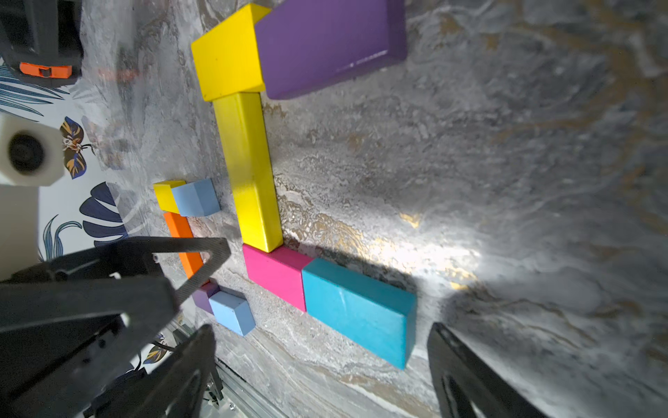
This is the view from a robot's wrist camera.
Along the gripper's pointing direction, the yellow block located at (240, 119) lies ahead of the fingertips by 7.3cm.
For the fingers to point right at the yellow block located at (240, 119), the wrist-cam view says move up.
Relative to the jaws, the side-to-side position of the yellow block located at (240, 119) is 4.7cm to the left.
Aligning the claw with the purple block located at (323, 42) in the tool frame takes 0.1cm to the left and 9.9cm up.
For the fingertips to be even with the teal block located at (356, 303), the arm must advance 1.8cm.
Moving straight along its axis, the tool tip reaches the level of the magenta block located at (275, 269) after 5.4cm.
